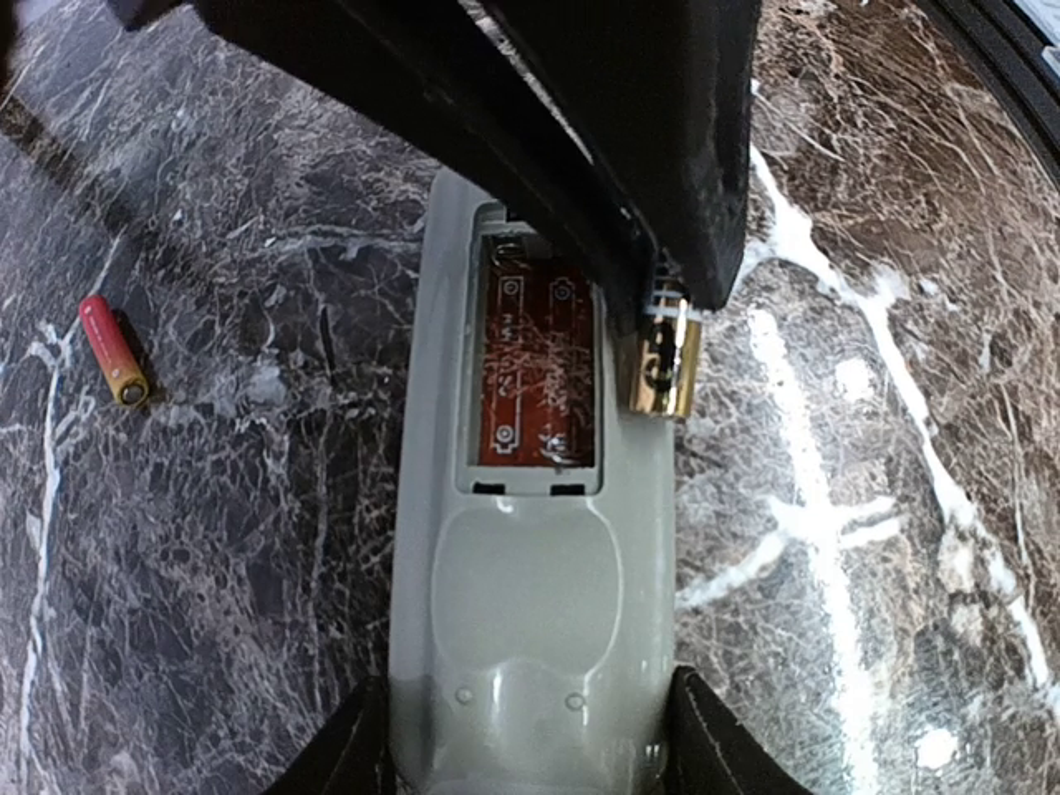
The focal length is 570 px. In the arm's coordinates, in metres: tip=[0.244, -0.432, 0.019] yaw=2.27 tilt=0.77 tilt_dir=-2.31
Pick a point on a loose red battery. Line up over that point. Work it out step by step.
Loose red battery: pixel (115, 348)
Spot straight below the gripper: (529, 701)
Offset right in the picture ≈ -0.113 m
Offset up in the picture ≈ 0.078 m
Picture right, in the arm's axes = (cos(yaw), sin(yaw)) = (cos(2.27), sin(2.27)) = (-0.644, 0.765)
Picture up, in the arm's axes = (-sin(yaw), cos(yaw)) = (-0.765, -0.644)
Move = offset right × picture right + offset up × picture up = -0.113 × (-0.644, 0.765) + 0.078 × (-0.765, -0.644) = (0.013, -0.137) m
New position = tip + move = (0.244, -0.432) + (0.013, -0.137) = (0.257, -0.569) m
Distance to move = √(0.013² + (-0.137)²) = 0.138 m
Lined up before the move (within 0.02 m)? 0.138 ≥ 0.02, so no
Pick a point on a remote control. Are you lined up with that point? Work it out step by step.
Remote control: pixel (534, 615)
Spot straight below the gripper: (529, 701)
Offset right in the picture ≈ 0.004 m
Offset up in the picture ≈ 0.017 m
Picture right, in the arm's axes = (cos(yaw), sin(yaw)) = (cos(2.27), sin(2.27)) = (-0.644, 0.765)
Picture up, in the arm's axes = (-sin(yaw), cos(yaw)) = (-0.765, -0.644)
Move = offset right × picture right + offset up × picture up = 0.004 × (-0.644, 0.765) + 0.017 × (-0.765, -0.644) = (-0.016, -0.008) m
New position = tip + move = (0.244, -0.432) + (-0.016, -0.008) = (0.228, -0.440) m
Distance to move = √((-0.016)² + (-0.008)²) = 0.018 m
Lined up (within 0.02 m)? 0.018 < 0.02, so yes
